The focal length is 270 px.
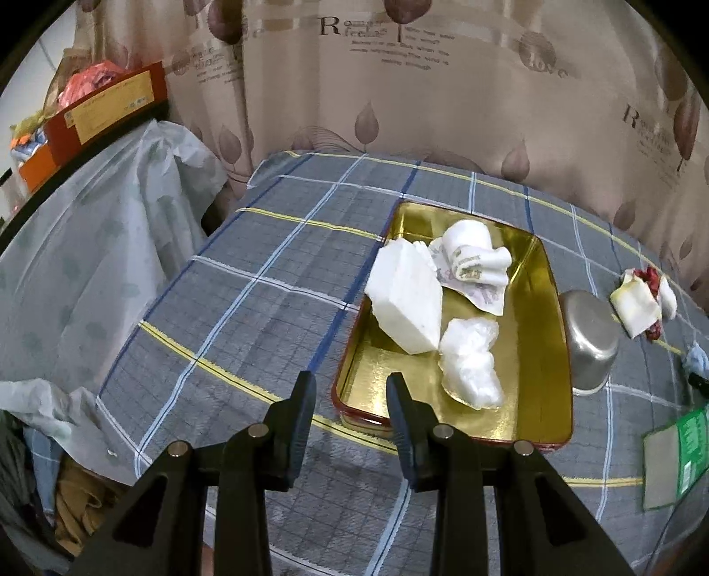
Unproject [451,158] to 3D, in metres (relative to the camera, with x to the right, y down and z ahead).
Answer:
(0.189, -0.271, 0.425)

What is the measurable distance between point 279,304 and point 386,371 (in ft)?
0.398

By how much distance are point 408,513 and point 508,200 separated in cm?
45.2

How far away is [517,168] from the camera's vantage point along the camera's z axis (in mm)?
378

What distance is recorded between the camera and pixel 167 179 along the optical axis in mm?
535

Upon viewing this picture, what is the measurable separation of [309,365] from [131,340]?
0.212m

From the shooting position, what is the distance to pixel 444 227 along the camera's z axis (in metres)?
0.294

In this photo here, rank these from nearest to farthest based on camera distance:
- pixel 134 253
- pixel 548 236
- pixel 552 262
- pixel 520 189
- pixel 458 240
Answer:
pixel 458 240, pixel 552 262, pixel 548 236, pixel 520 189, pixel 134 253

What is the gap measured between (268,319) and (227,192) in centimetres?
63.3

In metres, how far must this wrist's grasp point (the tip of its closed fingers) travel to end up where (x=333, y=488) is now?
0.097

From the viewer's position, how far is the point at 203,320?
0.816ft

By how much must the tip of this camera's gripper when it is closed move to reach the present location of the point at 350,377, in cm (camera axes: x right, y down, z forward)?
(0.1, 2.2, 7.8)

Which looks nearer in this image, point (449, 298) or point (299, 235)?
point (449, 298)

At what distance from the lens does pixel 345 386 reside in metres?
0.201

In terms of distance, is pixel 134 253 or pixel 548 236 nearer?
pixel 548 236

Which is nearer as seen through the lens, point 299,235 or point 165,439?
point 165,439

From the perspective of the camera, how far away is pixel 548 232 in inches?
13.08

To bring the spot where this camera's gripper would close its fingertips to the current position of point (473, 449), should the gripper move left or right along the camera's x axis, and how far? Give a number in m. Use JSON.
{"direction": "right", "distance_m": 0.036}

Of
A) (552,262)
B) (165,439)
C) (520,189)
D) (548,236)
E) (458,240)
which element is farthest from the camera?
(520,189)

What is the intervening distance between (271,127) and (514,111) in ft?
1.454

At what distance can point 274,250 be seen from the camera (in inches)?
12.20

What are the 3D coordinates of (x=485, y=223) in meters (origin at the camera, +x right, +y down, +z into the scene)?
(0.153, -0.092, 0.271)

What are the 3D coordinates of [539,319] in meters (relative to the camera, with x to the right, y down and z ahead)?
(0.190, 0.014, 0.225)

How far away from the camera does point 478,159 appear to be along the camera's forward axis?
1.325 ft

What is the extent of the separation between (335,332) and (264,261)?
12.7 centimetres

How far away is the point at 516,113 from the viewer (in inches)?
11.88

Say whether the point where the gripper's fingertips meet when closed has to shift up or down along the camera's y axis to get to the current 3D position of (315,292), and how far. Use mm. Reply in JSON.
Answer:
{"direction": "up", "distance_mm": 47}
